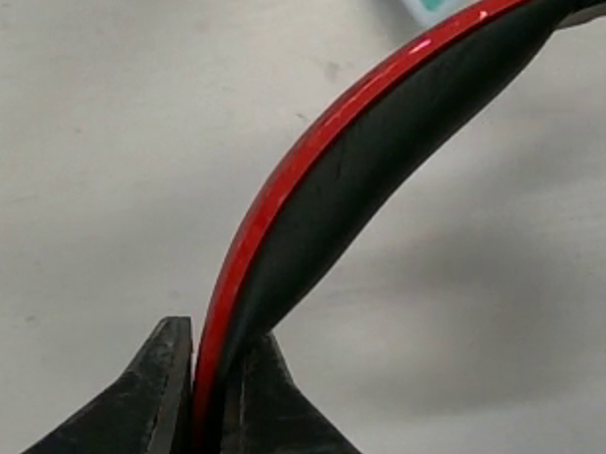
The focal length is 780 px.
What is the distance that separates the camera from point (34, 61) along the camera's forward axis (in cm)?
27.0

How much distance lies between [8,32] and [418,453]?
0.719 ft

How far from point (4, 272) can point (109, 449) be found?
0.217m

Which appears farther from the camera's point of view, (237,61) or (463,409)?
(463,409)

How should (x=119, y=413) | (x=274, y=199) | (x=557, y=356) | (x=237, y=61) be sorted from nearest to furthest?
(x=119, y=413) → (x=274, y=199) → (x=237, y=61) → (x=557, y=356)

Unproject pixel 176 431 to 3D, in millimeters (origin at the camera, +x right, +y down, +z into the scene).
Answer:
(-15, 25, 93)

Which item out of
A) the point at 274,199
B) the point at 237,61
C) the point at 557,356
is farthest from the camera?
the point at 557,356

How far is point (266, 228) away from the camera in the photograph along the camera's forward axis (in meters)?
0.116

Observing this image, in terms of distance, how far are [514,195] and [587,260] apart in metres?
0.038

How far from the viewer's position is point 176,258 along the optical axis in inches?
11.19

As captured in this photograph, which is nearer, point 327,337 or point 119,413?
point 119,413

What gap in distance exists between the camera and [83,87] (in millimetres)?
273

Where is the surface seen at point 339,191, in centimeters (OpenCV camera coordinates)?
(0.5, -0.5, 11.9)

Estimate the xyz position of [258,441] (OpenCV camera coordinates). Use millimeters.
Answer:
(-5, 24, 86)

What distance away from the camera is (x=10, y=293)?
0.923 feet

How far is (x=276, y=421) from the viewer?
0.092 metres

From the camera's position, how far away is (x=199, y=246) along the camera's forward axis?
0.932 feet

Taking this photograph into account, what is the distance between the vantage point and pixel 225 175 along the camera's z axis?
0.281m

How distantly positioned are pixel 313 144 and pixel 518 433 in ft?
0.734

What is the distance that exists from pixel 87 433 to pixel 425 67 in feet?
0.238

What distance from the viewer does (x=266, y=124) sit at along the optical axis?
0.279 metres

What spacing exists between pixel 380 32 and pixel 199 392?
0.193 meters

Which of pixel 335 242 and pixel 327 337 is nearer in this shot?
pixel 335 242
